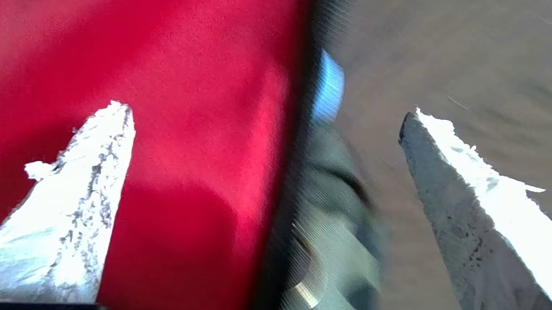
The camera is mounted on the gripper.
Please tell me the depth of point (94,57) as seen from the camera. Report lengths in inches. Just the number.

6.4

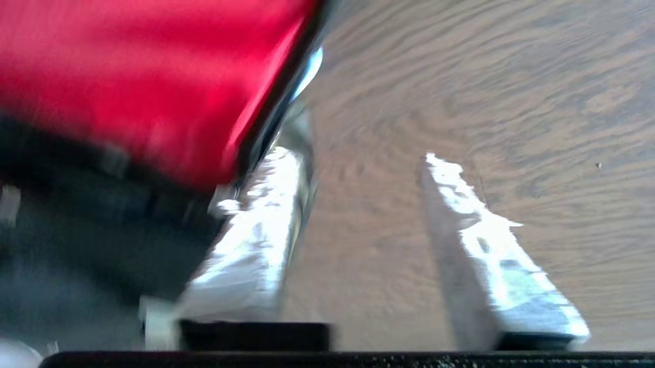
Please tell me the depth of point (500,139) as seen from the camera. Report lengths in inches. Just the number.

10.6

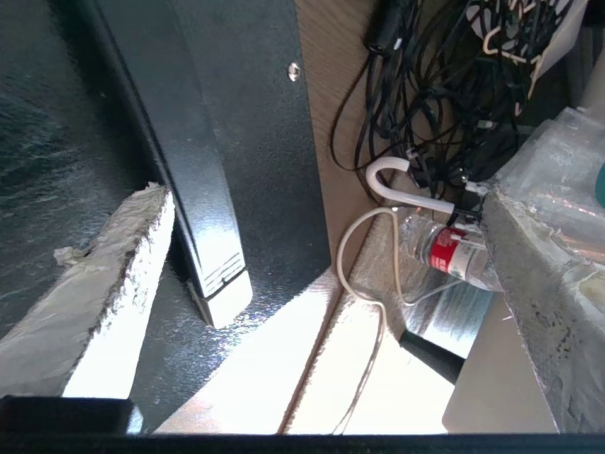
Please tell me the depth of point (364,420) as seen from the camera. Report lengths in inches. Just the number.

29.4

